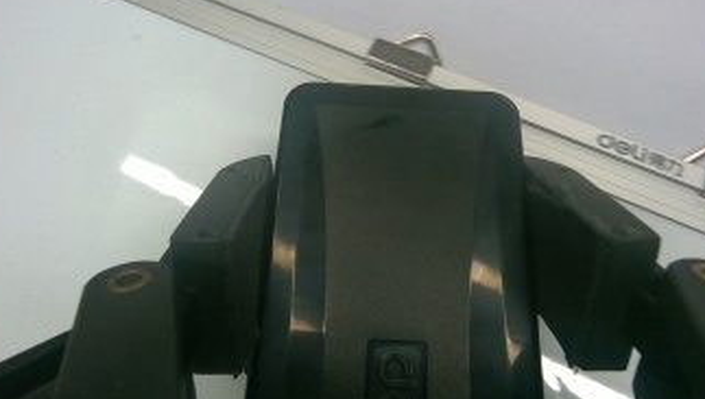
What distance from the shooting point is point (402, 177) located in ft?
0.294

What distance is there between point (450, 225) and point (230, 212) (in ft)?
0.127

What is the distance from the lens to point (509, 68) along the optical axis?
5.69 inches

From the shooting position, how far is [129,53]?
5.40 inches

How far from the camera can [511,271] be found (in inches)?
3.27

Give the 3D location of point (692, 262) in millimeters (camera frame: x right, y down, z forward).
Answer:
(52, 10, 71)

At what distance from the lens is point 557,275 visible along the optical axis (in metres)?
0.081

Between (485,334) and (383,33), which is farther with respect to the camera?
(383,33)

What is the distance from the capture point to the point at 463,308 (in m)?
0.079

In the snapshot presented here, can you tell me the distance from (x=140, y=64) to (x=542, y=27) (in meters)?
0.124

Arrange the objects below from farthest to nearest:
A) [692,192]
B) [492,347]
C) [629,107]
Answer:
[629,107], [692,192], [492,347]

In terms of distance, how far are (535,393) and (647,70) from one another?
117mm

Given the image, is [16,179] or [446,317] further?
[16,179]

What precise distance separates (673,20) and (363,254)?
0.142 metres

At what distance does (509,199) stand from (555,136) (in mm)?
46

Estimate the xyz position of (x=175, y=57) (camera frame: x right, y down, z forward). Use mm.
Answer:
(-51, -41, 136)

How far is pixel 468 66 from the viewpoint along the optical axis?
14.5 centimetres

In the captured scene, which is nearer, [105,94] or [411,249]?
[411,249]

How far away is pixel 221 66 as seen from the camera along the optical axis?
0.136 metres

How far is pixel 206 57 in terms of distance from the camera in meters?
0.136

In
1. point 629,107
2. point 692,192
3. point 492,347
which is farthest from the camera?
point 629,107

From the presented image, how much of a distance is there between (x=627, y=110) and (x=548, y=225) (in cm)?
7.9

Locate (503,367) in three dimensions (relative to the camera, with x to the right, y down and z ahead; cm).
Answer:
(2.4, 2.7, 7.5)
